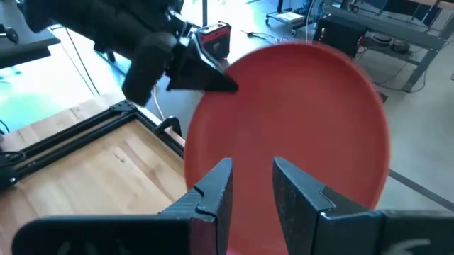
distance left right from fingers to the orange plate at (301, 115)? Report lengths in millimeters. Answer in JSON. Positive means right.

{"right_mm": 67}

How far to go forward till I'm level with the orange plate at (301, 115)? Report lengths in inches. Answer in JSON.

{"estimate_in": 5.8}

